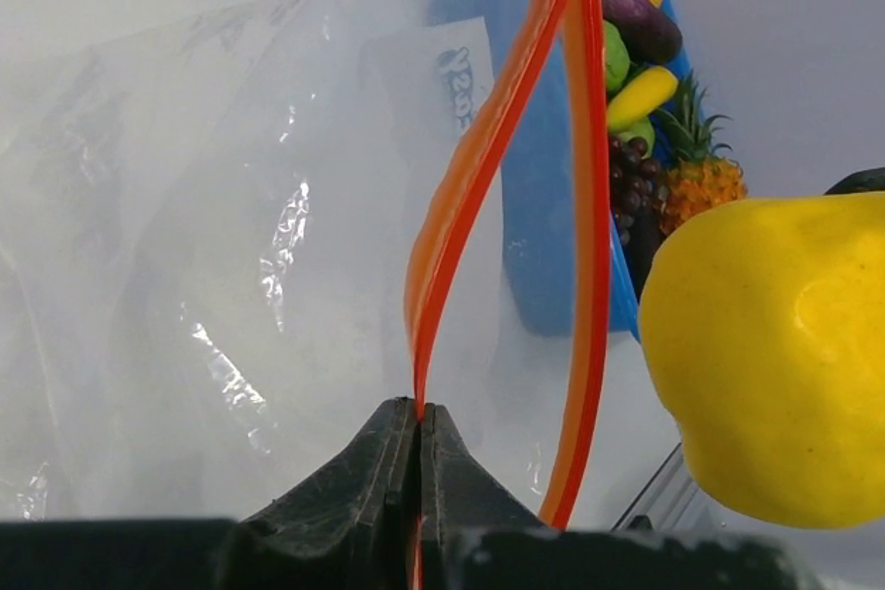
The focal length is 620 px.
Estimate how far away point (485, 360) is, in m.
0.535
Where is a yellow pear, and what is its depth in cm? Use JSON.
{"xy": [830, 304], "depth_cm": 12.8}
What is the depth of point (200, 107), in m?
0.386
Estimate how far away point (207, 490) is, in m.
0.347
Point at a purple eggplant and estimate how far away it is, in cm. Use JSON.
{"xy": [650, 34], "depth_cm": 58.6}
